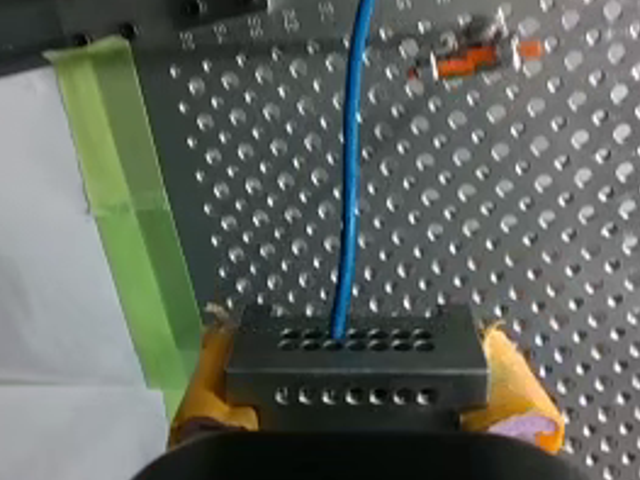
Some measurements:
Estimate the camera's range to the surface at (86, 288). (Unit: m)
0.473 m
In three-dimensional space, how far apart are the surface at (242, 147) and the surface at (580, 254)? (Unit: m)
0.196 m
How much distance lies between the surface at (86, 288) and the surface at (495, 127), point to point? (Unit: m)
0.273 m
